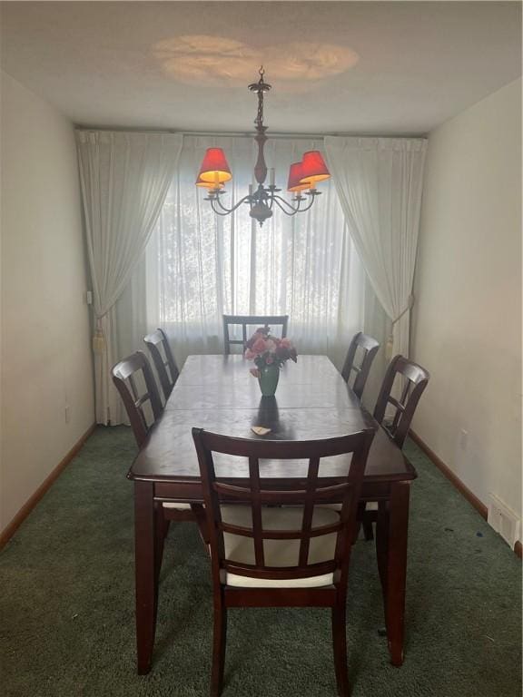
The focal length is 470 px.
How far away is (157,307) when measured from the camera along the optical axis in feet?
12.8

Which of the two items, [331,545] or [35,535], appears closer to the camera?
[331,545]

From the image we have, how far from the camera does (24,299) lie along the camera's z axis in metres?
2.70

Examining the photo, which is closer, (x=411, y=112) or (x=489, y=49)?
(x=489, y=49)

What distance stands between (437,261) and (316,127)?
1.35 metres

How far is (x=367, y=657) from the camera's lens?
5.80 ft

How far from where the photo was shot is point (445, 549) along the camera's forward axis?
2.43 metres

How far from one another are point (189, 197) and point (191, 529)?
2514 mm

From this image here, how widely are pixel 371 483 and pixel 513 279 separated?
1588mm

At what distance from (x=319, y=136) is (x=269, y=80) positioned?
4.19ft

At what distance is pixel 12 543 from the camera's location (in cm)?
244

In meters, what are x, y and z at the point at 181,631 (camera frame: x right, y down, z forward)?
(-0.32, 1.12, 1.87)

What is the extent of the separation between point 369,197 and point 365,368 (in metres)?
1.71

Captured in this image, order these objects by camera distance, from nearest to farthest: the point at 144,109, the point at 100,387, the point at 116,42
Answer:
the point at 116,42 → the point at 144,109 → the point at 100,387

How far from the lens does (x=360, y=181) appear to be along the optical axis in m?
3.76

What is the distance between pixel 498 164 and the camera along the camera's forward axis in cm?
270

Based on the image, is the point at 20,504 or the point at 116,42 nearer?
the point at 116,42

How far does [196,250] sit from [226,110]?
3.63ft

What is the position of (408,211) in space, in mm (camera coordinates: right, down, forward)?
(1180, -1100, 3805)

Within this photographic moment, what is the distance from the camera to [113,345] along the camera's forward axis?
3.91 metres

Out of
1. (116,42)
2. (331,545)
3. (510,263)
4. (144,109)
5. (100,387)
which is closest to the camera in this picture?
(331,545)

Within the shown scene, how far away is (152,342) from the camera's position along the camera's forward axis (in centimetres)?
277

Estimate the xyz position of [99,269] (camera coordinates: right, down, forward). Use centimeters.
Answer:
(-130, -63, 378)
